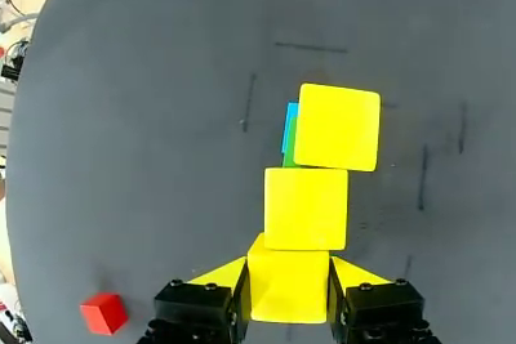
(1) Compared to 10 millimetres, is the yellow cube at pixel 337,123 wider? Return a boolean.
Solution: True
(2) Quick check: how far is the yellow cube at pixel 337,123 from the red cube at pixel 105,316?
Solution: Approximately 240 millimetres.
